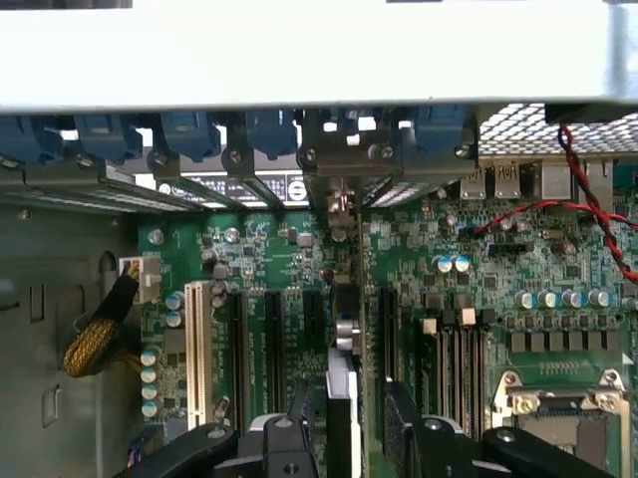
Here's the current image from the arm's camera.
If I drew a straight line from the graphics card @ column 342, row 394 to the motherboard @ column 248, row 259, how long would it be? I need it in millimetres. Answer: The vector from the graphics card @ column 342, row 394 to the motherboard @ column 248, row 259 has a length of 99 mm.
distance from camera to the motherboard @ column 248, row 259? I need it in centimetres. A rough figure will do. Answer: The distance from the camera to the motherboard @ column 248, row 259 is 22 cm.
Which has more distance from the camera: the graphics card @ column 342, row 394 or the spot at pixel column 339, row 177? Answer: For the spot at pixel column 339, row 177 versus the graphics card @ column 342, row 394, the deeper object is the graphics card @ column 342, row 394.
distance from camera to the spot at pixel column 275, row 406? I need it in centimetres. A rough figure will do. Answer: In this image, the depth of the spot at pixel column 275, row 406 is roughly 21 cm.
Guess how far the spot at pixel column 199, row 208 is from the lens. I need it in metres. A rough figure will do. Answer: The camera sees the spot at pixel column 199, row 208 at a depth of 0.20 m.
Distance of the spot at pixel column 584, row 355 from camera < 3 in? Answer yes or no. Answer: no
